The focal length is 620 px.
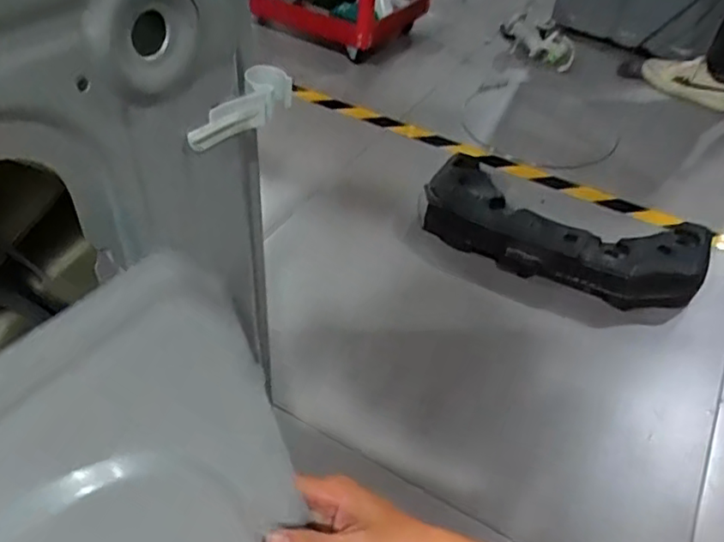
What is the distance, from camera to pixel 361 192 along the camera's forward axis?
141.6 centimetres

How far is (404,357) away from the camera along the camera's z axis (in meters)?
0.955

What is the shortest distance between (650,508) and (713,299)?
0.396 m

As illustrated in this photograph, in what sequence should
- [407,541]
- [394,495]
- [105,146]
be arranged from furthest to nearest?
1. [394,495]
2. [407,541]
3. [105,146]

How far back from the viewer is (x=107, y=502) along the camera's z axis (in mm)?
273

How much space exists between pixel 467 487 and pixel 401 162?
0.779 metres

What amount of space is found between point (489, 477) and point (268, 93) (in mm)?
661

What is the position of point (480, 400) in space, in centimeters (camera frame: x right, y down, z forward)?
(18.0, 19.5, 93.5)

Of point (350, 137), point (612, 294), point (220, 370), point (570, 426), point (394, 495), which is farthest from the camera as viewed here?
point (350, 137)

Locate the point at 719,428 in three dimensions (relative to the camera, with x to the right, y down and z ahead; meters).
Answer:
(0.533, 0.235, 0.921)

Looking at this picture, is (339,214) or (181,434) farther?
(339,214)

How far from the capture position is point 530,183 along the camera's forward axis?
1.297 meters

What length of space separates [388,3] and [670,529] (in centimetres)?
154.0

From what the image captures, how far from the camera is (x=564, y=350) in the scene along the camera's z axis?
101.8 centimetres

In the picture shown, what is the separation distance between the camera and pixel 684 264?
1.027m

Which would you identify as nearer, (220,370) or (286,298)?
(220,370)

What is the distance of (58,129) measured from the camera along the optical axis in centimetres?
26.0

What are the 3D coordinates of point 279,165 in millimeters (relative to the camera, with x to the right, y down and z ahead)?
(-187, -238, 1399)

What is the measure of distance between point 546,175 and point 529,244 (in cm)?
31.2

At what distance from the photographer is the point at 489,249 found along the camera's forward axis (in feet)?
3.597

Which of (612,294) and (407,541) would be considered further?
(612,294)

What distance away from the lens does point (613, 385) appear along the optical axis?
966 mm

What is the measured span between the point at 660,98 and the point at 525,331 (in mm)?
907
